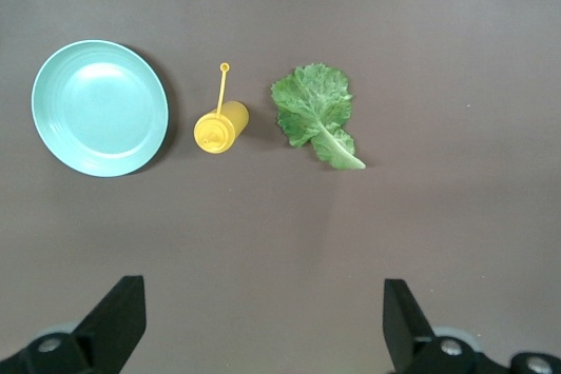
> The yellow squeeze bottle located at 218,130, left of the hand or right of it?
Left.
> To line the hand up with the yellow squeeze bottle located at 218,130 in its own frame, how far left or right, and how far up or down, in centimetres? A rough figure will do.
Left 7 centimetres / up 4 centimetres.
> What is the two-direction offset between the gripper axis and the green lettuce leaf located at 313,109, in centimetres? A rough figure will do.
Right 4 centimetres / up 5 centimetres.
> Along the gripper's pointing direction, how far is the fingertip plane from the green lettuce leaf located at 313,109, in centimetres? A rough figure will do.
43 centimetres.
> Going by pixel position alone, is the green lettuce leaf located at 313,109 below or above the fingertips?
Above.
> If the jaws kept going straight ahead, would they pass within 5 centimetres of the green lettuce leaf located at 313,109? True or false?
False.
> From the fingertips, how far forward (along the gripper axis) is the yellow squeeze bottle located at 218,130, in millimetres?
305 millimetres.
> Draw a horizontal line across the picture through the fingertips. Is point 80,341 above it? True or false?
False.
